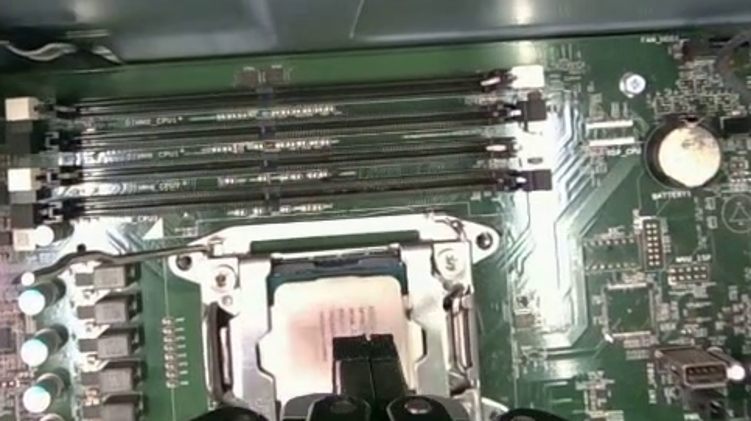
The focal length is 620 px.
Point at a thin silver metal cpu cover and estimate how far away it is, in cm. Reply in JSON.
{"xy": [243, 323], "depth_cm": 18.5}
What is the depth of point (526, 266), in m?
0.195
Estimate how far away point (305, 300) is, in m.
0.185
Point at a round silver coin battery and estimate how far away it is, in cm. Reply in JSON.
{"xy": [686, 151], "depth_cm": 19.2}
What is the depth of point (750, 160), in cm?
19.9
